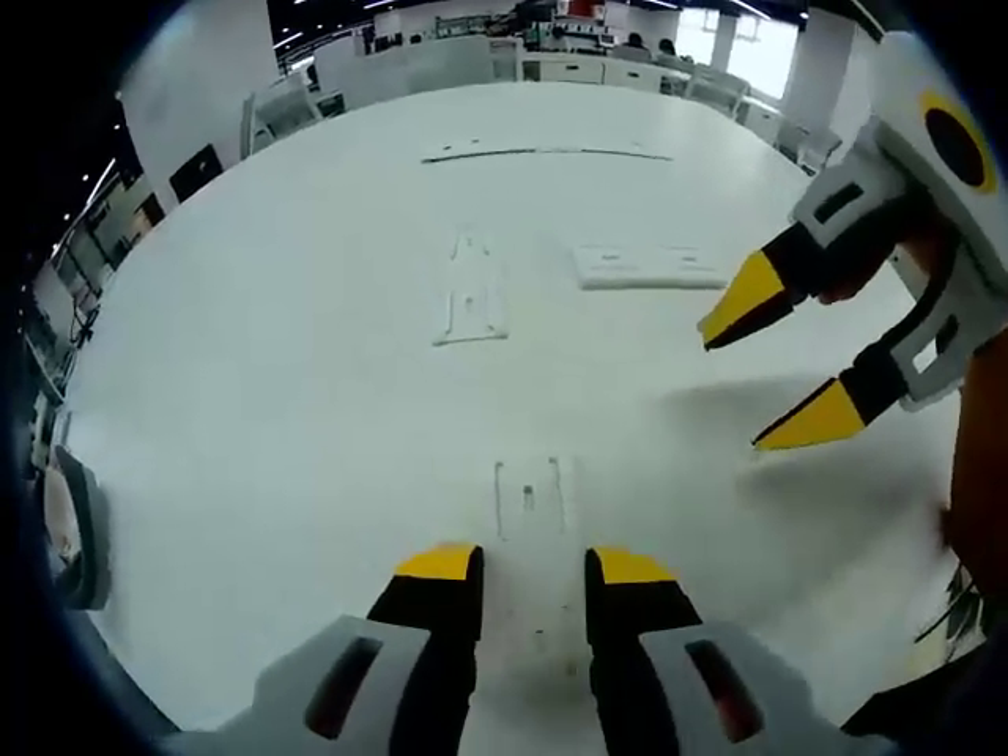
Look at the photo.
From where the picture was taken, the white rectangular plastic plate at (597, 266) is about 19.7 centimeters away.
